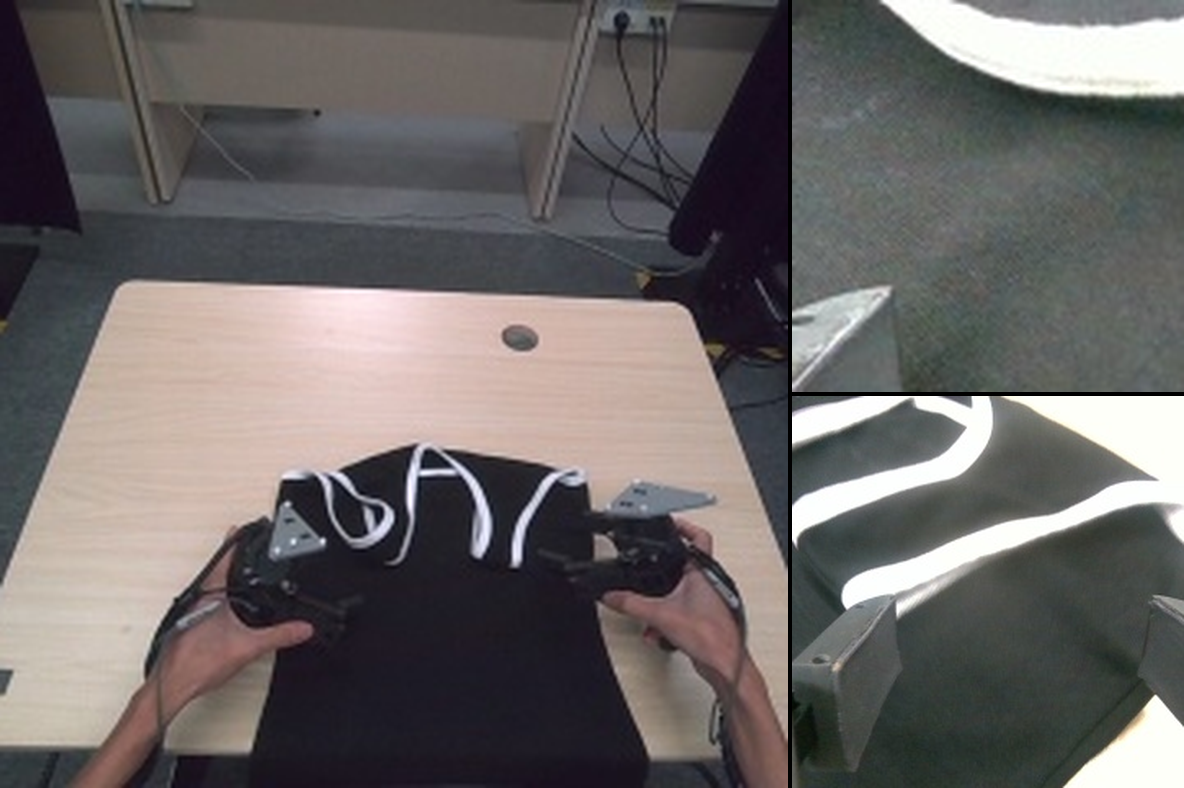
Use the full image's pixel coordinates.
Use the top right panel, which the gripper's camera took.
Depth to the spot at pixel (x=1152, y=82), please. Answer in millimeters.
~105 millimeters.
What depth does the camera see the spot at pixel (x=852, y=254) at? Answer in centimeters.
~11.1 centimeters.
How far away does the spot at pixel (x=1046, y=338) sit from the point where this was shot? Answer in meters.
~0.098 meters.
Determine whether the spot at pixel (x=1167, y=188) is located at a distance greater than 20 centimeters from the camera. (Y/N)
N.
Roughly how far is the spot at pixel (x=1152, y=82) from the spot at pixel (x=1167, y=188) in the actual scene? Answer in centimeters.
~1.5 centimeters.
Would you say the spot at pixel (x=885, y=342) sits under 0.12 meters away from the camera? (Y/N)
Y.
